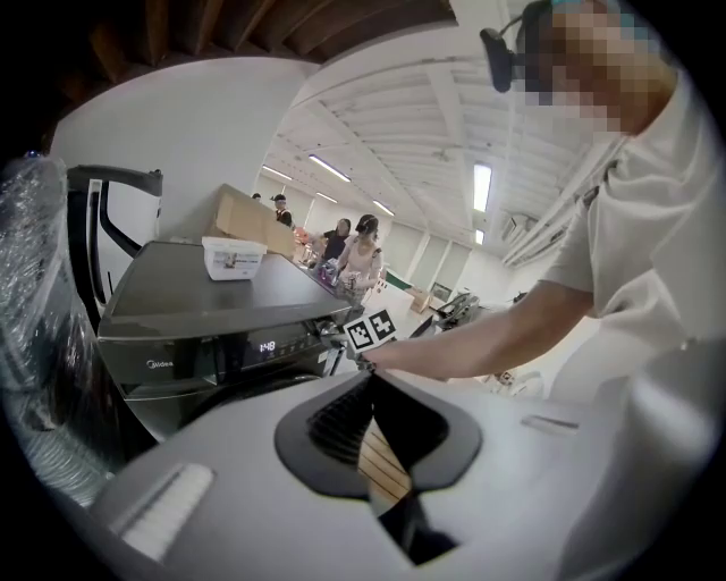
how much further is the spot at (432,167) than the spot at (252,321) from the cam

around 2019 millimeters

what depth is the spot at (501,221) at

around 2759 millimeters

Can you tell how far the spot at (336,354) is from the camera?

around 574 millimeters

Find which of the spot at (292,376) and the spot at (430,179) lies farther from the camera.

the spot at (430,179)

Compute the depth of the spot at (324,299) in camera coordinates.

around 528 millimeters

